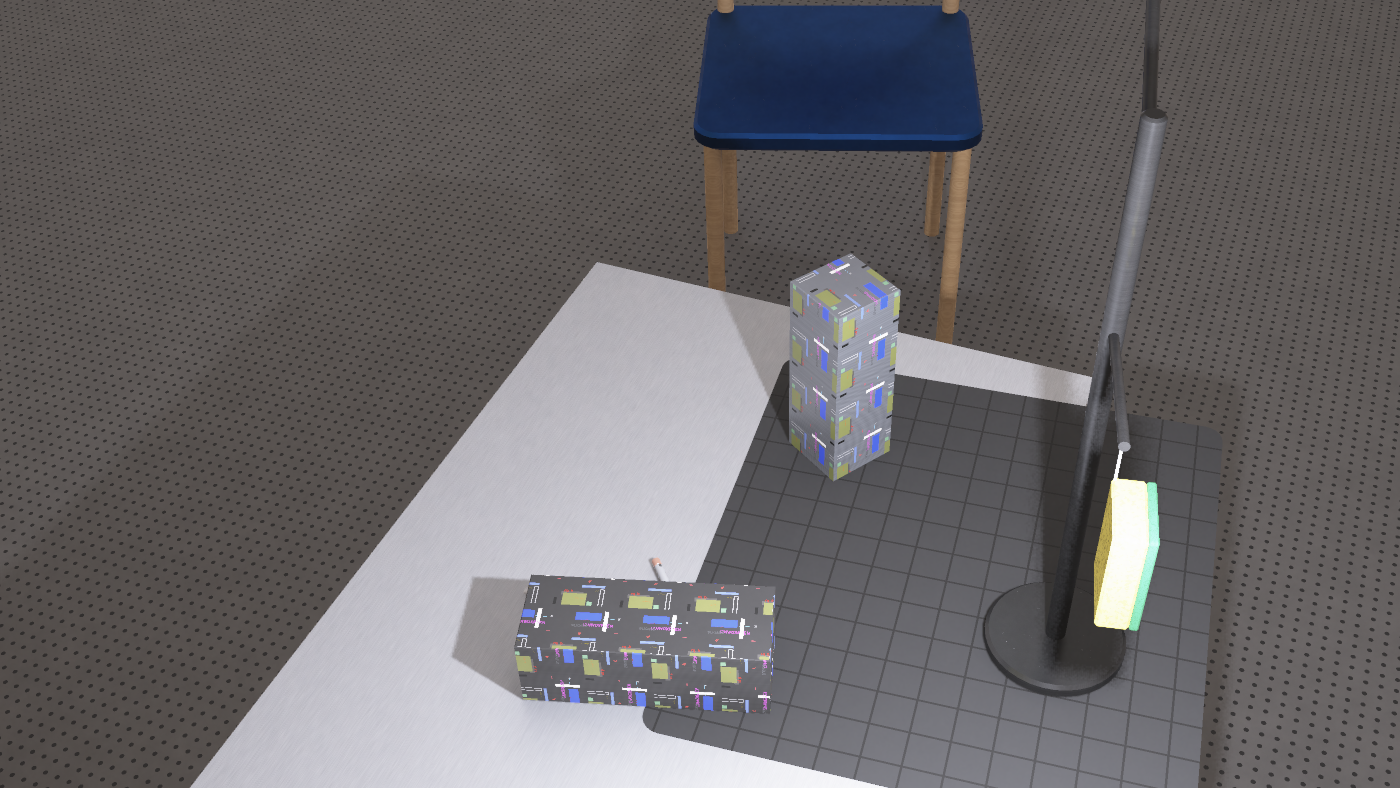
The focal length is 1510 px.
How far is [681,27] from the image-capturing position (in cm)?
349.5

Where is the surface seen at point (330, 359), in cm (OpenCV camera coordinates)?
(-64.5, -6.0, 264.1)

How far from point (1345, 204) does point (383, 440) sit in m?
1.85

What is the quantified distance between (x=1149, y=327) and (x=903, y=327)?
0.42 meters

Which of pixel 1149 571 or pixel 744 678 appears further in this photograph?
pixel 744 678

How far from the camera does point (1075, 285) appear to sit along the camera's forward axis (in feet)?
8.95

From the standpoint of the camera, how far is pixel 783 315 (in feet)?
5.35

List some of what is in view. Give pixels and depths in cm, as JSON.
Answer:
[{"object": "box", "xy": [647, 643], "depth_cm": 121.3}]

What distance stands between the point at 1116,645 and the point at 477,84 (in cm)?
240.1

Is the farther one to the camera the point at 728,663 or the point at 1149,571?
the point at 728,663

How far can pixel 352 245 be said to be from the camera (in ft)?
9.49

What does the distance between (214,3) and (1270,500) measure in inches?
105.85

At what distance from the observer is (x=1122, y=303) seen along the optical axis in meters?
1.03

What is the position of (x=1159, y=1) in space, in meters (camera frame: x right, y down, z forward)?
(0.304, -0.260, 1.003)

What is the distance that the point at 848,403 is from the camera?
1384mm

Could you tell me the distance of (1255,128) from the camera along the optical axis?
3096 millimetres

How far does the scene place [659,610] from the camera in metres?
1.24

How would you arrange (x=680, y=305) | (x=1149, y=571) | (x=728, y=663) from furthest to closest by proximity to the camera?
(x=680, y=305) → (x=728, y=663) → (x=1149, y=571)
